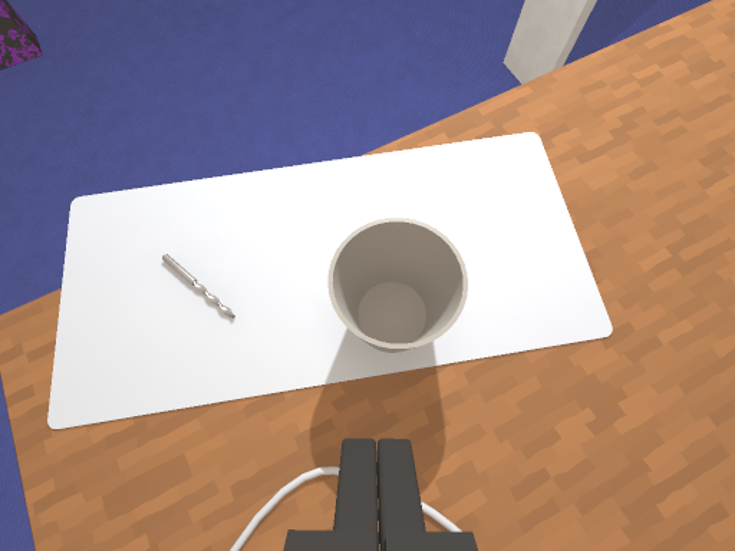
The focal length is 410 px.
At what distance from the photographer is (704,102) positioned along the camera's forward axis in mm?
408

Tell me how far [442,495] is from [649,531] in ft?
0.459

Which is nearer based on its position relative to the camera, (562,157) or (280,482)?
(280,482)

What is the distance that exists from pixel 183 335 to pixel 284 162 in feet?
4.202

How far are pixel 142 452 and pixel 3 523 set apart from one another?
1273mm

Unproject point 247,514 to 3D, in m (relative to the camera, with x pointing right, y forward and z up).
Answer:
(-0.083, 0.286, -0.166)

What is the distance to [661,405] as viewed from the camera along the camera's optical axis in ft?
1.011

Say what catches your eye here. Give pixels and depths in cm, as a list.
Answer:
- cup (398, 283): 33.9 cm

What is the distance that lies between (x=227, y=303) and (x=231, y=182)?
0.381ft

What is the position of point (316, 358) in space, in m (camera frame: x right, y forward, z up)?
(-0.040, 0.322, -0.064)

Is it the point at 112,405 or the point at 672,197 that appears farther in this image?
the point at 672,197

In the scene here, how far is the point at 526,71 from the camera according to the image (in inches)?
61.98

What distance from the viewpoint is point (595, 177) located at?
37.9cm

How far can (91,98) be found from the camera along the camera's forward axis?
1.636 meters

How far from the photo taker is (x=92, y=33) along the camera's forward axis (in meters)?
1.762

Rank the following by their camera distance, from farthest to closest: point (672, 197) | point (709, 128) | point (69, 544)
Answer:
1. point (709, 128)
2. point (672, 197)
3. point (69, 544)

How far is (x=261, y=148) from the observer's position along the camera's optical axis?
1539 millimetres

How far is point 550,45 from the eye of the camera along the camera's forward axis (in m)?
1.416
